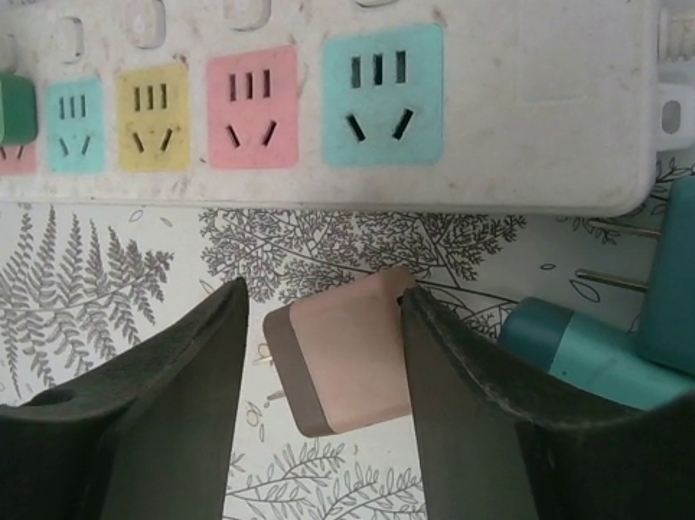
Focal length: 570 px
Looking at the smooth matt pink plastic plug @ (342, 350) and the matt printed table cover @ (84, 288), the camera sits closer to the smooth matt pink plastic plug.
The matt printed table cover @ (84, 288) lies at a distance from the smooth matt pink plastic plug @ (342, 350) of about 15.6cm.
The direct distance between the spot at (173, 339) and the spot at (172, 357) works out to 1.0cm.
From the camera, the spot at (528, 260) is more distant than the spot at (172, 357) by 6.7cm.
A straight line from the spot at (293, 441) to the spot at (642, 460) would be 18.0cm long.
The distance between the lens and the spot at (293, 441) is 21.1cm.
